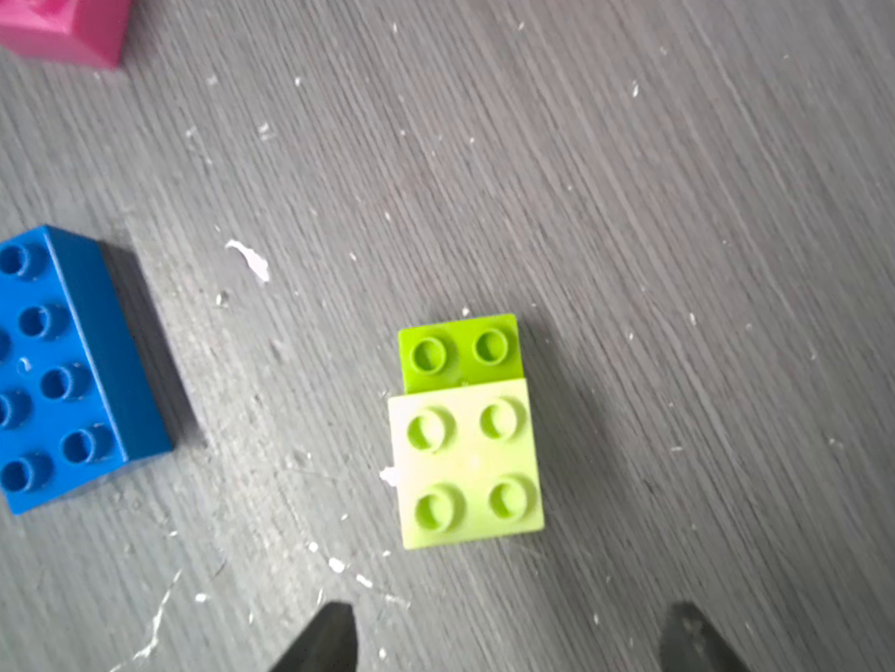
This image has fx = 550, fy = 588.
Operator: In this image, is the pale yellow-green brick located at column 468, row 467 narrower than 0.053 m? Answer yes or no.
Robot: Yes.
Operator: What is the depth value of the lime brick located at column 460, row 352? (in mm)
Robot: 141 mm.
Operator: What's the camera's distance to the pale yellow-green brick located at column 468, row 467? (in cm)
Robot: 12.1 cm.
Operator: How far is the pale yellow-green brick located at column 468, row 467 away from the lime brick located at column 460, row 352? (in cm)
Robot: 3.0 cm.
